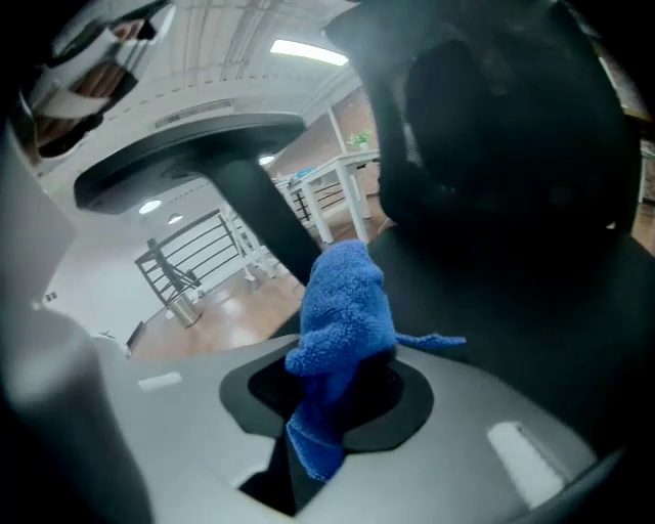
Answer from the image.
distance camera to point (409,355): 75 millimetres
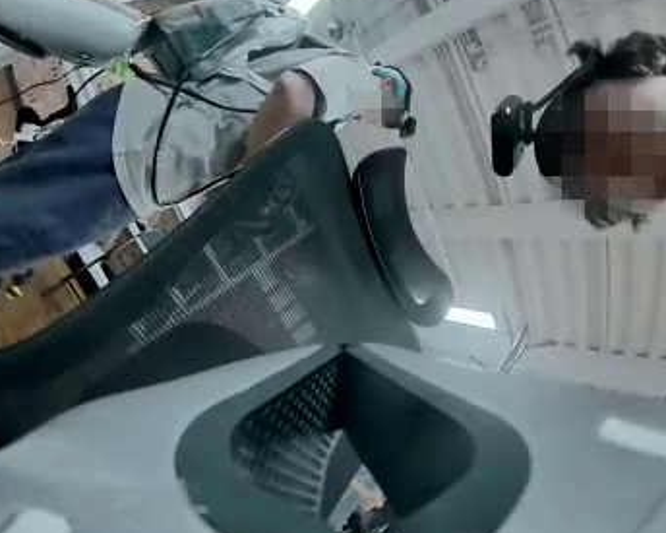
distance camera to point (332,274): 393 millimetres
